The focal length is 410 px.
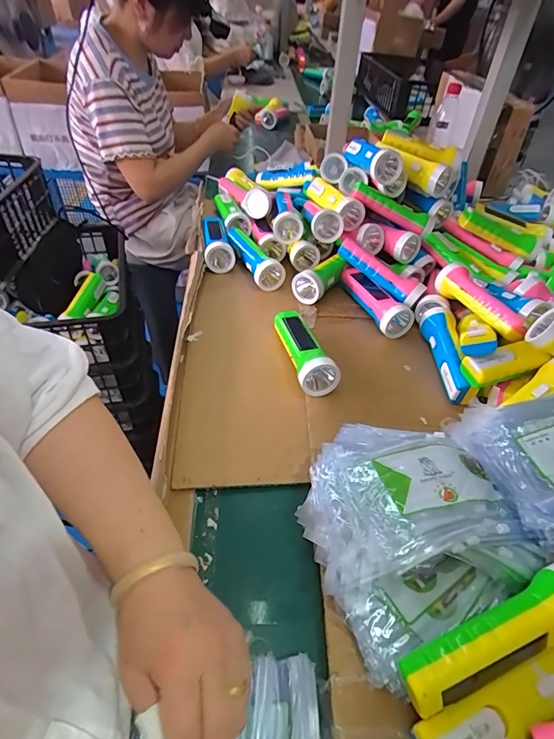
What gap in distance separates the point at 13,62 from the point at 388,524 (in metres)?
1.988

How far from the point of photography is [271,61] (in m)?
2.119

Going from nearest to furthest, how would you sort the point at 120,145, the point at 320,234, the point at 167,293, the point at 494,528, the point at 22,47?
the point at 494,528
the point at 320,234
the point at 120,145
the point at 167,293
the point at 22,47

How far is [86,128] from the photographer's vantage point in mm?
999

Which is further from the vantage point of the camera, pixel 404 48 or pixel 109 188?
pixel 404 48

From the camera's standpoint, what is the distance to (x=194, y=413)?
532 millimetres

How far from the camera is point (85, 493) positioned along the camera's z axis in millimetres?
317

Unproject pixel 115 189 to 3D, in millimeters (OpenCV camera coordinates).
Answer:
(-425, -474, 1112)

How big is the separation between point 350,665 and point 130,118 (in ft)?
3.662

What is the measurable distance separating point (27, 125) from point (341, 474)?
1598 mm

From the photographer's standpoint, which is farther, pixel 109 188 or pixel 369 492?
pixel 109 188

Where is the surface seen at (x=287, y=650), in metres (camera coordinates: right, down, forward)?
(0.010, 0.248, 0.347)

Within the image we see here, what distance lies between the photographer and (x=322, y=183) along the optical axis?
0.822m

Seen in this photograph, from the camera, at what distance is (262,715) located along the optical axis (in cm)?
31.4

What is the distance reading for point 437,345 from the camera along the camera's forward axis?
0.605m

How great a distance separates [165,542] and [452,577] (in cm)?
24.9

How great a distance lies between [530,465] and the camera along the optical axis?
14.86 inches

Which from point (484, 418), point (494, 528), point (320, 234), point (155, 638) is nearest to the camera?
point (155, 638)

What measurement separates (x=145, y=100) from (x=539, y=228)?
940 mm

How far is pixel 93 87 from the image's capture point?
0.923 m

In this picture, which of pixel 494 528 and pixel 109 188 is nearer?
pixel 494 528

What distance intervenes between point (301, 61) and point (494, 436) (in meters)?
2.534

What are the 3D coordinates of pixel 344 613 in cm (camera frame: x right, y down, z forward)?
(5.8, 20.8, 33.4)
